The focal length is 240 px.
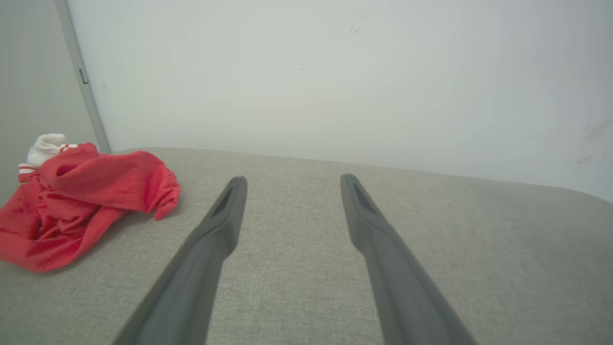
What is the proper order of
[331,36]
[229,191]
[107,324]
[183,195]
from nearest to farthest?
[229,191], [107,324], [183,195], [331,36]

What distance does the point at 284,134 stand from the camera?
64.4 centimetres

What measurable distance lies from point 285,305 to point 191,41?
59.3cm

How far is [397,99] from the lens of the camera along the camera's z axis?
23.38 inches

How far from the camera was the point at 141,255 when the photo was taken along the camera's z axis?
0.240 meters

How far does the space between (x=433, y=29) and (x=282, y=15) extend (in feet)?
1.130

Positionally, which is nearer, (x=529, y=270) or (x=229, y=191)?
(x=229, y=191)

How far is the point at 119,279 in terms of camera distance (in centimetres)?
21.5

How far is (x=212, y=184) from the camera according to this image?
0.361 meters

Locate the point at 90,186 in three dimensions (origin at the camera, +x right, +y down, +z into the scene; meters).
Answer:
(-0.217, 0.022, 0.229)

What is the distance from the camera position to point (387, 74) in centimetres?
56.9

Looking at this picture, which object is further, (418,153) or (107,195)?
(418,153)

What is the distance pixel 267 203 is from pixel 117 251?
176 millimetres

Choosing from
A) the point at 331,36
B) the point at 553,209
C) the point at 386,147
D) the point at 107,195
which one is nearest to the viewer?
the point at 107,195

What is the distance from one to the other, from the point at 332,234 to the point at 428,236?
12.7cm

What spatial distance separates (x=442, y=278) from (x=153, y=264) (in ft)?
0.987

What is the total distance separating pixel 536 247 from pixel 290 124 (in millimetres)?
529

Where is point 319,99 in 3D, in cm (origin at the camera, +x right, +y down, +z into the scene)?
(3.7, -16.6, 59.9)

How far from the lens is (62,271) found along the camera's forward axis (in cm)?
21.5

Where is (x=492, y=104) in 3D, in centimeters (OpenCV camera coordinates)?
(48.4, -15.4, 59.1)

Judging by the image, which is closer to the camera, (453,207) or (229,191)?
(229,191)

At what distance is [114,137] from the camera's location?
26.26 inches

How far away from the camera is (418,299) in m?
0.055
